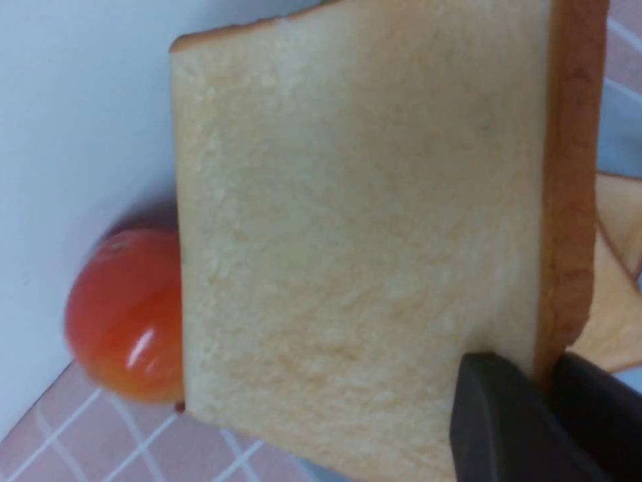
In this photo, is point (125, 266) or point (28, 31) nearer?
point (28, 31)

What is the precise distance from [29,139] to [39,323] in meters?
0.119

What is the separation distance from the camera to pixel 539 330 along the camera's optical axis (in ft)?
0.368

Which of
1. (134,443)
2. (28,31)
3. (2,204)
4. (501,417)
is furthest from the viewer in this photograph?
(134,443)

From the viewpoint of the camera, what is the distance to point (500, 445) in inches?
3.47

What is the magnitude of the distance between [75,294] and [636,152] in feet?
0.737

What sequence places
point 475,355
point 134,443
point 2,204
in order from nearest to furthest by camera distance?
point 475,355 < point 2,204 < point 134,443

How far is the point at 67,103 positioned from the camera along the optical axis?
0.198m

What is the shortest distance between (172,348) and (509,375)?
0.154 metres

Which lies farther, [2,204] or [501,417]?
[2,204]

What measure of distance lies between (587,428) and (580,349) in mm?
111

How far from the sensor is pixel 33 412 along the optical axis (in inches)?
14.05

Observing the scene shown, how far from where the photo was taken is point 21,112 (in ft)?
0.622

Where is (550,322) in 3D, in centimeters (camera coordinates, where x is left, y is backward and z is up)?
(-4.1, -11.2, -1.5)

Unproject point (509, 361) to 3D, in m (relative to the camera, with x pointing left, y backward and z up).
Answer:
(-0.034, -0.112, -0.022)

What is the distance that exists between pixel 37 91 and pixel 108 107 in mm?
27

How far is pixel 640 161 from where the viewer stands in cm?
23.5

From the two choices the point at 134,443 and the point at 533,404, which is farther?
the point at 134,443

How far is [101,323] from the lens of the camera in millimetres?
229

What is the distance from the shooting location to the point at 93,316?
0.757 feet

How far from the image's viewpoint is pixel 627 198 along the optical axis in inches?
7.88

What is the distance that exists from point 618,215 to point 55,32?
0.603 ft

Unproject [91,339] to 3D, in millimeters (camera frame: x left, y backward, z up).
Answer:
(89, -230, -38)
